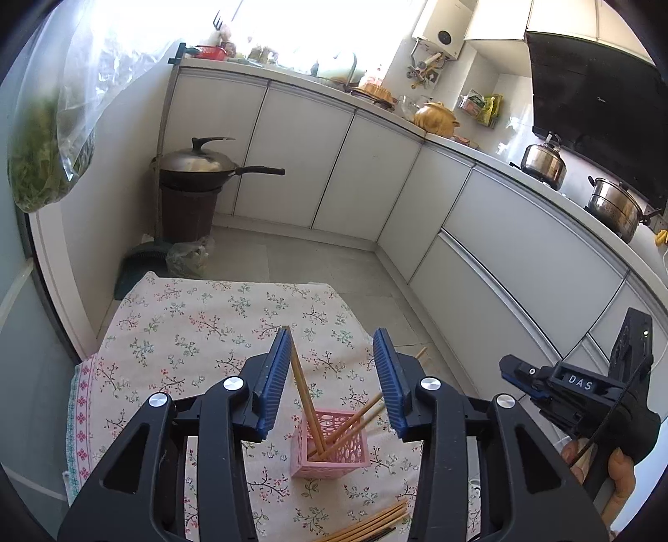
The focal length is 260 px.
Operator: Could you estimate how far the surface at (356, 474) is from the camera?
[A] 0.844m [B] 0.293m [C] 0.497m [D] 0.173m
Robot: [B]
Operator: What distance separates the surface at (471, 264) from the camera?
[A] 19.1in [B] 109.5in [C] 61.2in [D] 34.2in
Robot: [D]
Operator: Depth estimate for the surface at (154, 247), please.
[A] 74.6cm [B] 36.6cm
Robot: [A]
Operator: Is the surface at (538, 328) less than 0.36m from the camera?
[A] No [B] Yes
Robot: [A]
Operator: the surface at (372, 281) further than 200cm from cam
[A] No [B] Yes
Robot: [A]
